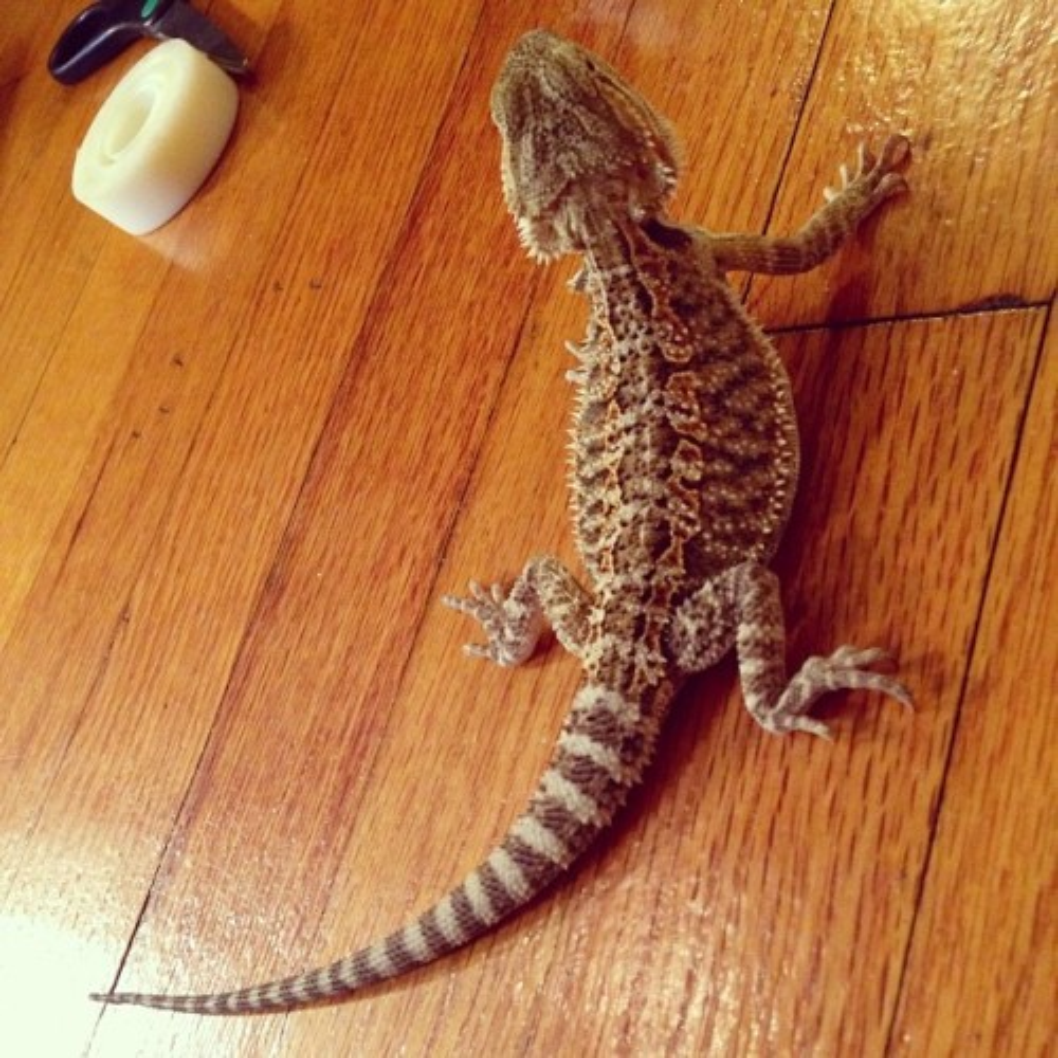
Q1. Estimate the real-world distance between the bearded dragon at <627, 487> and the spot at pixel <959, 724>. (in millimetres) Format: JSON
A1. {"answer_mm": 122}

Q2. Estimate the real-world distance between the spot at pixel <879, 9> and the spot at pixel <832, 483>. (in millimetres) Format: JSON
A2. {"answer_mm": 168}

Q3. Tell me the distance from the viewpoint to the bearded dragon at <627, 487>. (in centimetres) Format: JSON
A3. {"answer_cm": 58.0}

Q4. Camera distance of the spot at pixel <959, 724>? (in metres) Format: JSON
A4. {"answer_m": 0.535}

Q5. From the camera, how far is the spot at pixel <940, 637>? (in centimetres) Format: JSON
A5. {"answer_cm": 54.6}

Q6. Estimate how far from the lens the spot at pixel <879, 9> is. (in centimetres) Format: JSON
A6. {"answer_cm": 63.3}

